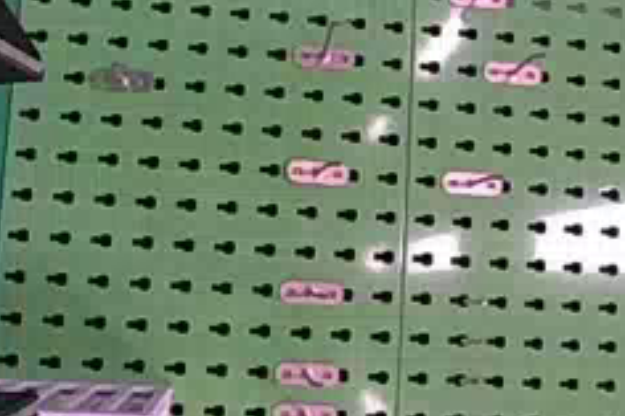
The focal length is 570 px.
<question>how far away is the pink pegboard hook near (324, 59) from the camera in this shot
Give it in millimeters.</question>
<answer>720 mm</answer>
